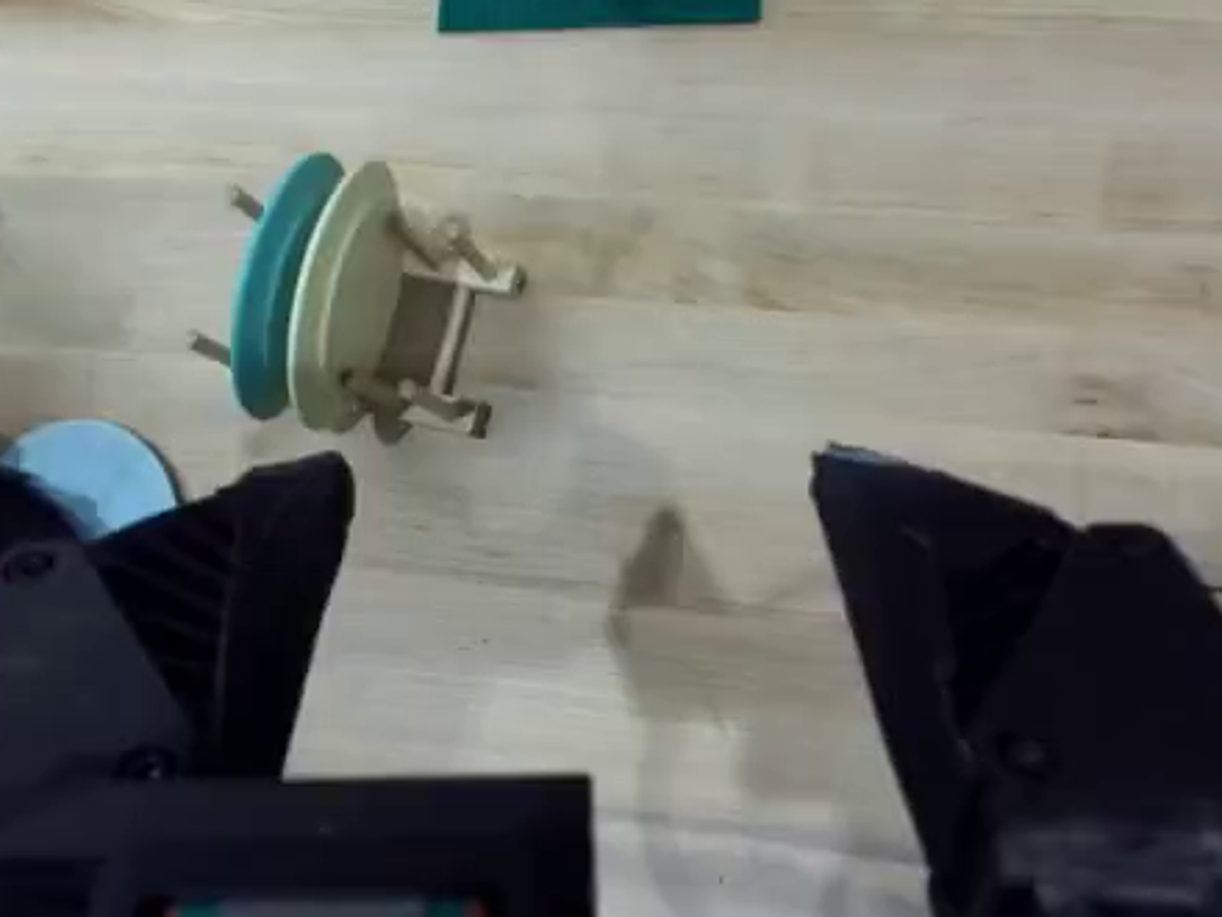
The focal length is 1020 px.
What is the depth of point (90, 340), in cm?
52.1
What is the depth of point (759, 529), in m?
0.443
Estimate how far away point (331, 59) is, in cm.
52.7
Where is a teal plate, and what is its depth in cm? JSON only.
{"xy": [315, 179], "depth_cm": 40.1}
